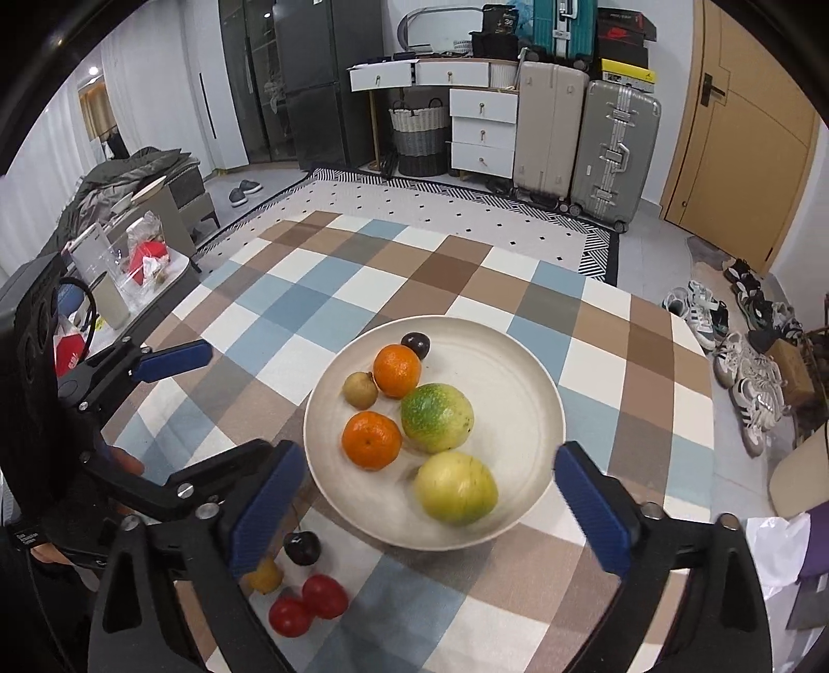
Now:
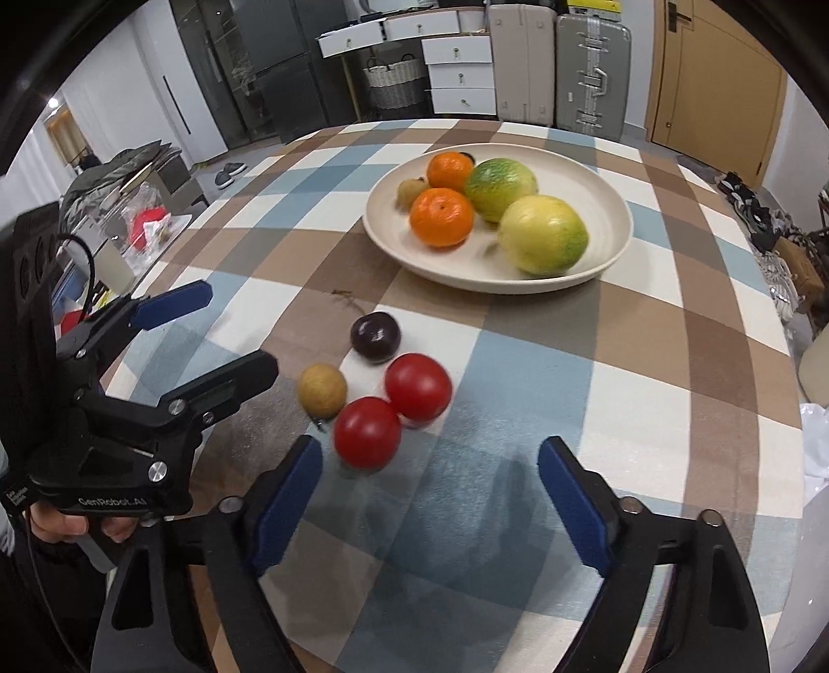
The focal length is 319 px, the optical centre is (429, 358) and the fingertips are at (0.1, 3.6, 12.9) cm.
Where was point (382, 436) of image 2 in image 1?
[298, 625]
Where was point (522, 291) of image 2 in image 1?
[420, 548]
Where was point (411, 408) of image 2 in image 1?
[318, 610]
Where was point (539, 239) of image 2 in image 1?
[444, 506]
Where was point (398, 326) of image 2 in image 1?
[319, 543]
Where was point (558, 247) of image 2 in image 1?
[463, 512]
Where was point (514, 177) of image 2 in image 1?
[447, 415]
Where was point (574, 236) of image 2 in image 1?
[480, 505]
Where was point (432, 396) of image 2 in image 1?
[332, 607]
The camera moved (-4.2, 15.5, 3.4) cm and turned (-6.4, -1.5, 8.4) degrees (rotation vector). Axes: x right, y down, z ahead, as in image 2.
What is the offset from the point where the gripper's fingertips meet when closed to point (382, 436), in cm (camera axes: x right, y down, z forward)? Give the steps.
Match in image 1: (298, 625)
Lens distortion: too large to triangulate
Depth by eye ≈ 14.9 cm
Right of the camera ≈ -2.3 cm
Down from the camera ≈ 3.8 cm
From the fingertips = (right, down, depth) - fingertips = (-2.3, 3.8, 14.9) - (0.1, 3.6, 12.9) = (-2.4, 0.2, 2.0) cm
Between the fingers? no
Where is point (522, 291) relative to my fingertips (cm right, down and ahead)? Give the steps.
Match in image 1: (420, 548)
Lens distortion: too large to triangulate
Depth by eye ≈ 19.0 cm
Right of the camera ≈ 5.8 cm
Down from the camera ≈ -4.2 cm
From the fingertips = (right, down, depth) - fingertips = (5.8, -4.2, 19.0) - (0.1, 3.6, 12.9) = (5.7, -7.8, 6.1) cm
Between the fingers? no
